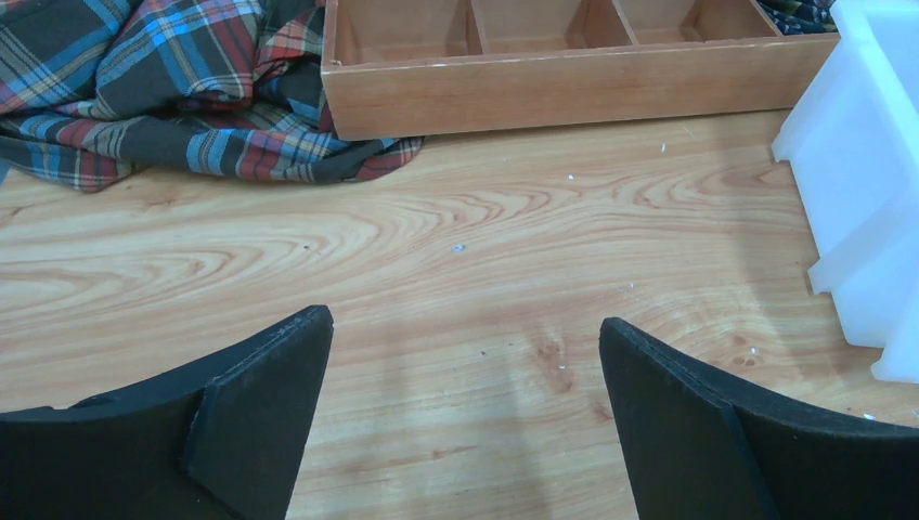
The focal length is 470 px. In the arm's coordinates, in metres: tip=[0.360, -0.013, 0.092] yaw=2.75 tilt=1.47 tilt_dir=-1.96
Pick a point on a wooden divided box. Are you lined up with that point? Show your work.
Wooden divided box: pixel (441, 65)
Where the gripper would land, going straight down: (478, 402)
Gap right in the image ≈ -0.017 m
Gap up in the image ≈ 0.157 m
Image right, in the arm's axes = (cos(yaw), sin(yaw)) = (cos(2.75), sin(2.75)) = (-0.924, 0.382)
Image up, in the arm's axes = (-sin(yaw), cos(yaw)) = (-0.382, -0.924)
Move = gap right × image right + gap up × image up = -0.017 × (-0.924, 0.382) + 0.157 × (-0.382, -0.924) = (-0.044, -0.152) m
Goal = tip + move = (0.360, -0.013) + (-0.044, -0.152) = (0.316, -0.165) m
Distance to move = √((-0.044)² + (-0.152)²) = 0.158 m
Lined up (within 0.02 m)? 0.158 ≥ 0.02, so no
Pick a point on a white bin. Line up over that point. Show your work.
White bin: pixel (846, 141)
Where the gripper would land, going straight down: (478, 402)
Gap right in the image ≈ 0.181 m
Gap up in the image ≈ 0.110 m
Image right, in the arm's axes = (cos(yaw), sin(yaw)) = (cos(2.75), sin(2.75)) = (-0.924, 0.382)
Image up, in the arm's axes = (-sin(yaw), cos(yaw)) = (-0.382, -0.924)
Move = gap right × image right + gap up × image up = 0.181 × (-0.924, 0.382) + 0.110 × (-0.382, -0.924) = (-0.209, -0.032) m
Goal = tip + move = (0.360, -0.013) + (-0.209, -0.032) = (0.151, -0.045) m
Distance to move = √((-0.209)² + (-0.032)²) = 0.211 m
Lined up to begin with (within 0.02 m)? 0.211 ≥ 0.02, so no
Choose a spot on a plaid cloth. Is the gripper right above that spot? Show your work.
Plaid cloth: pixel (173, 83)
Where the gripper would land, going straight down: (478, 402)
Gap right in the image ≈ -0.177 m
Gap up in the image ≈ 0.169 m
Image right, in the arm's axes = (cos(yaw), sin(yaw)) = (cos(2.75), sin(2.75)) = (-0.924, 0.382)
Image up, in the arm's axes = (-sin(yaw), cos(yaw)) = (-0.382, -0.924)
Move = gap right × image right + gap up × image up = -0.177 × (-0.924, 0.382) + 0.169 × (-0.382, -0.924) = (0.099, -0.224) m
Goal = tip + move = (0.360, -0.013) + (0.099, -0.224) = (0.459, -0.237) m
Distance to move = √(0.099² + (-0.224)²) = 0.245 m
Lined up (within 0.02 m)? 0.245 ≥ 0.02, so no
